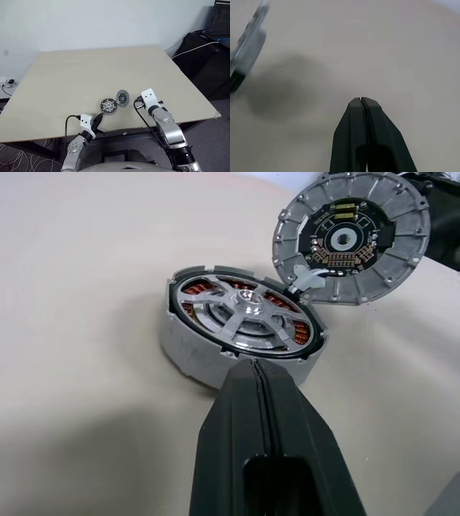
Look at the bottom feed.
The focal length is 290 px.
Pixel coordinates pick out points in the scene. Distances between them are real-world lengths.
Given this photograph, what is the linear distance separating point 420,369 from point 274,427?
0.700 ft

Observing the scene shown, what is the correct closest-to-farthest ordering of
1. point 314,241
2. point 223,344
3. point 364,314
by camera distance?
point 223,344 < point 314,241 < point 364,314

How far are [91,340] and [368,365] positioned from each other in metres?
0.18

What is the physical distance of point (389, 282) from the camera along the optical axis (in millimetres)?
164

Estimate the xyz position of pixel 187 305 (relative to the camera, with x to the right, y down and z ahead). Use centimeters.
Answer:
(-2.3, -2.2, 15.2)

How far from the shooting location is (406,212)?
0.16 m

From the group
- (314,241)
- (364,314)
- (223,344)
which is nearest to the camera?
(223,344)

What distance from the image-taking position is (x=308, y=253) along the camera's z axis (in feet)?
0.60

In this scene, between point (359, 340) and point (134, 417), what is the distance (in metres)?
0.18

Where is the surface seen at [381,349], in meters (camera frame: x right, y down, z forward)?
(0.122, 0.003, 0.230)

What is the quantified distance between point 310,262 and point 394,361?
108mm

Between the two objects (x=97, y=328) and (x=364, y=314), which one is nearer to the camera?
(x=97, y=328)

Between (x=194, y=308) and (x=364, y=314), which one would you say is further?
(x=364, y=314)

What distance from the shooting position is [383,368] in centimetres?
20.8

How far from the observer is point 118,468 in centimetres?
10.5

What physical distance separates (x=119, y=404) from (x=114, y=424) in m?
0.01

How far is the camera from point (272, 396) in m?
0.07

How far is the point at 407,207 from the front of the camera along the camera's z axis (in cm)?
15.7

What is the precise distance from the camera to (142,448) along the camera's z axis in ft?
0.37

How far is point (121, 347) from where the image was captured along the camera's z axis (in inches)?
6.20

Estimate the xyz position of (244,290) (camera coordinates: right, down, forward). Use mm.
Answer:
(8, -32, 166)
